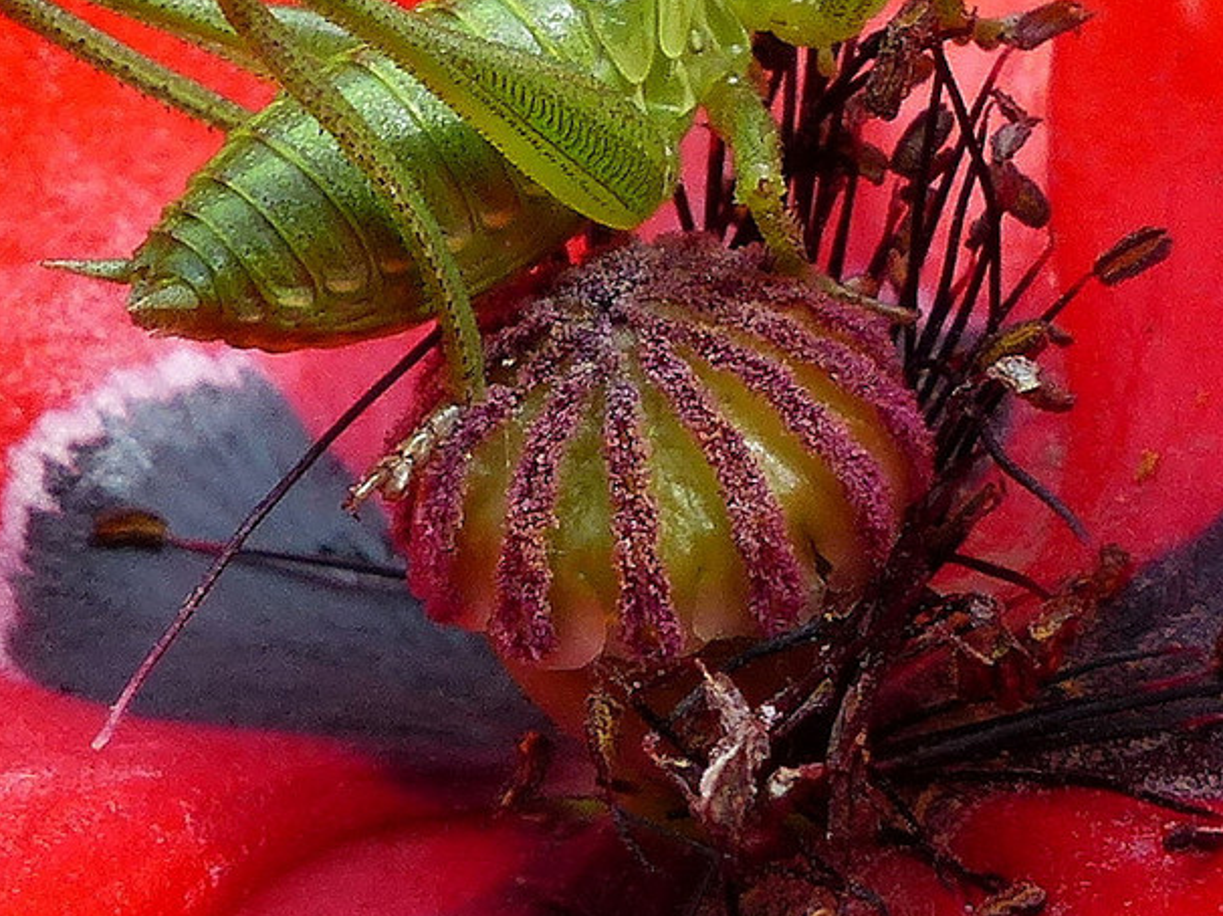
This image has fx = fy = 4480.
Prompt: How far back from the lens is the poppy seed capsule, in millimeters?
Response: Around 97 mm.

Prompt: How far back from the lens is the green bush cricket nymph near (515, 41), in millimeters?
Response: Around 105 mm.

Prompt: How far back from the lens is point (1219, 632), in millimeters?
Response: Around 102 mm.

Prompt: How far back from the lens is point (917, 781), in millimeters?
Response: Around 102 mm.

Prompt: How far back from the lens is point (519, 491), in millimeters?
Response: Around 98 mm.

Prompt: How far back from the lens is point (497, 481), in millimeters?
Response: Around 98 mm.

